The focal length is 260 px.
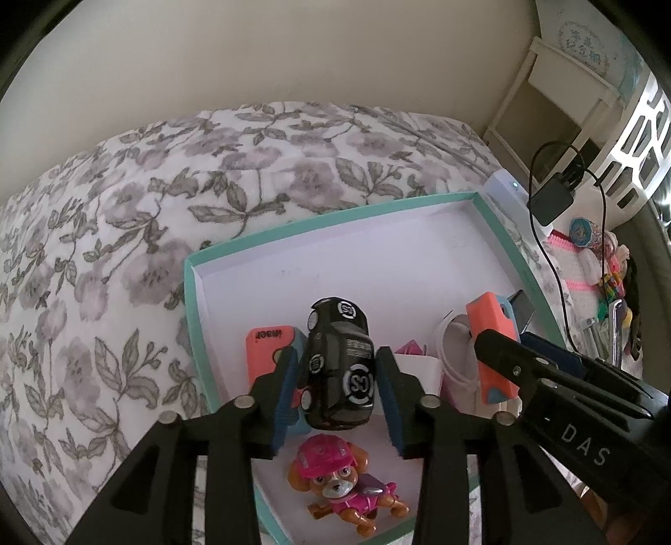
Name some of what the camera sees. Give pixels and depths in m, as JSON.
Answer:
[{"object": "floral bedspread", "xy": [125, 218], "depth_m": 0.198}, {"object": "teal-rimmed box", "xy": [190, 294], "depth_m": 0.153}, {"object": "black toy car", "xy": [339, 369], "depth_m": 0.109}]

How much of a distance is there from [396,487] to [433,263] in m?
0.189

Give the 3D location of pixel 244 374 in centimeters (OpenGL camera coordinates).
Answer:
(-6.1, -5.9, -16.1)

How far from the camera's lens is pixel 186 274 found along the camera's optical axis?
0.155 metres

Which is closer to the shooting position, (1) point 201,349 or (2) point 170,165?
(1) point 201,349

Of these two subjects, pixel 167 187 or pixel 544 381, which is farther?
pixel 167 187

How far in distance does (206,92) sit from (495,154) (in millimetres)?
584

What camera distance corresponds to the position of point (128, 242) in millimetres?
188

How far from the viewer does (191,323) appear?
0.470 feet

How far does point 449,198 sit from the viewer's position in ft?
0.760

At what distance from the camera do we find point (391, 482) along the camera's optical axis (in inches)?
5.22

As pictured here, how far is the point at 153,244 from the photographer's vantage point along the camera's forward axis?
19.1 centimetres

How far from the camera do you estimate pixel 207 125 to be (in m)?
0.275

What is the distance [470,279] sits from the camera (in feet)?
0.725

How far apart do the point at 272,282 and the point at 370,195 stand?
0.136 metres

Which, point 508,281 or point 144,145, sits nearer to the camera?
point 508,281

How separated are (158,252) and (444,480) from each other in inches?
9.67

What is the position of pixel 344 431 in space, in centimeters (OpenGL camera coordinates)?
(0.7, -9.5, -15.3)
